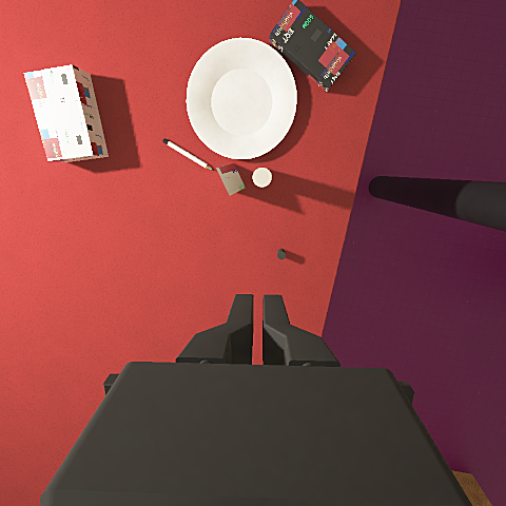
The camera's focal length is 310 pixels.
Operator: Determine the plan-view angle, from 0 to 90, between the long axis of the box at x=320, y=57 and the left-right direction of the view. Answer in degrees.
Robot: 39
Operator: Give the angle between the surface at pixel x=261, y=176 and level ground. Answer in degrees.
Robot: 0
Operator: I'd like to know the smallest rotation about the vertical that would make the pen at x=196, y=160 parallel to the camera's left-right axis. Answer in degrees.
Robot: 31
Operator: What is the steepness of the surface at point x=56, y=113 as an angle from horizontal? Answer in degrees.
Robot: 0
